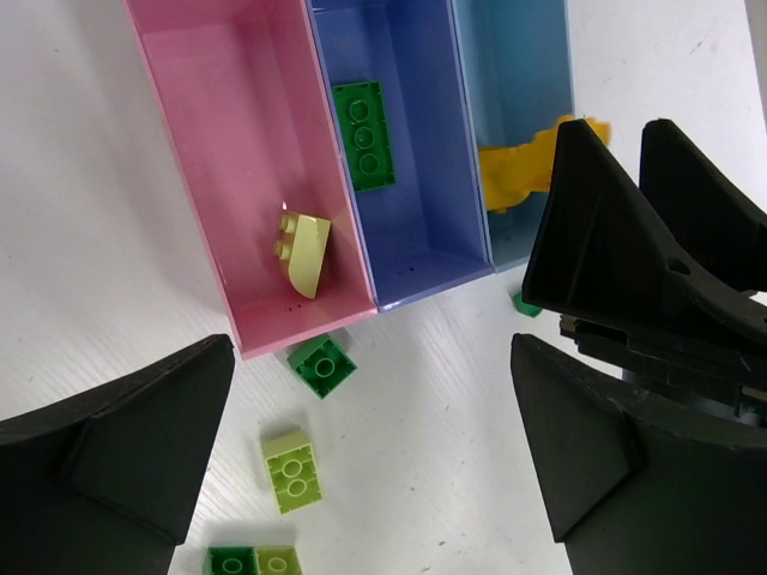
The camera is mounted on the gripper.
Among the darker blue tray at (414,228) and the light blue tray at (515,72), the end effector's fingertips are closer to the darker blue tray.
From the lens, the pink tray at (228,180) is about 27.3 cm away.
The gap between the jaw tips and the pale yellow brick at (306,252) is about 13.3 cm.
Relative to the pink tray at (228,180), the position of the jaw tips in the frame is lower.
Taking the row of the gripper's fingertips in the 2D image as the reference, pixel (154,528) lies below it.
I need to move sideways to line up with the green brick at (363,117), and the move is 0.8 cm left.
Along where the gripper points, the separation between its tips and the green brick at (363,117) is 18.3 cm.
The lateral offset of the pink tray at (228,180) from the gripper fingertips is 8.6 cm left.
